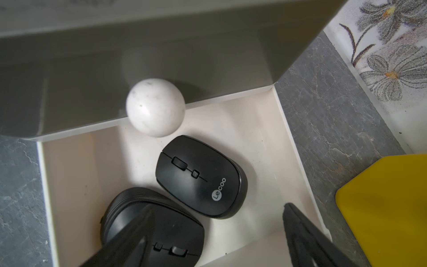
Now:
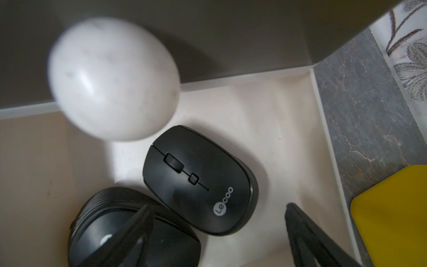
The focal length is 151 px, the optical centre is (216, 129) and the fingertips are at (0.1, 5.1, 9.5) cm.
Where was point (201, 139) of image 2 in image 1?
[199, 144]
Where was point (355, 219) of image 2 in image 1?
[340, 209]
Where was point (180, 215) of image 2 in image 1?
[185, 203]
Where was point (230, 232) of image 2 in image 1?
[227, 214]
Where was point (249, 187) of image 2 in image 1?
[238, 178]
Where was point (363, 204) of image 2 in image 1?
[346, 194]
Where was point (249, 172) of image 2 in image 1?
[238, 166]
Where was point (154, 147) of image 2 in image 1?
[163, 153]
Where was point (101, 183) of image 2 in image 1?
[122, 186]
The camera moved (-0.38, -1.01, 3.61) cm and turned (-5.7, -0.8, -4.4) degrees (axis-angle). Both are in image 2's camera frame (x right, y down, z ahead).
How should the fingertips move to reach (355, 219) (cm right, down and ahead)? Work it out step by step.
Same point in image 1: (340, 209)
Lens distortion: small
With the camera's turn undone = (340, 209) rotated by (5.7, 0.8, 4.4) degrees = (332, 200)
Parallax in x = 332 − 355 = -23 px
Pixels from centre = 332 − 216 = 116 px
Depth = (focal length × move right − pixels from centre × move ahead) ÷ parallax = (151 × (-0.38) − 116 × 3.61) ÷ (-23) = (-57.38 − 418.76) ÷ (-23) = -476.14 ÷ (-23) = 20.7 cm
Right of the camera ≈ 19.1 cm
Down from the camera ≈ 11.7 cm
Offset = (right, down, depth) − fingertips = (19.1, 11.7, 20.7) − (0.1, 5.1, 9.5) = (19.0, 6.6, 11.2) cm
Would the fingertips close on that exact spot? no
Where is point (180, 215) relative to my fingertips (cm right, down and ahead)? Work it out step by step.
Same point in image 1: (185, 203)
Lens distortion: small
With the camera's turn undone = (185, 203) rotated by (5.7, 0.8, 4.4) degrees = (184, 183)
Parallax in y = 183 − 215 = -32 px
Pixels from centre = 183 − 129 = 54 px
Depth = (focal length × move down − pixels from centre × move ahead) ÷ parallax = (151 × (-1.01) − 54 × 3.61) ÷ (-32) = (-152.51 − 194.94) ÷ (-32) = -347.45 ÷ (-32) = 10.9 cm
Right of the camera ≈ -2.6 cm
Down from the camera ≈ 5.8 cm
Offset = (right, down, depth) − fingertips = (-2.6, 5.8, 10.9) − (0.1, 5.1, 9.5) = (-2.7, 0.7, 1.4) cm
Would the fingertips close on that exact spot? maybe
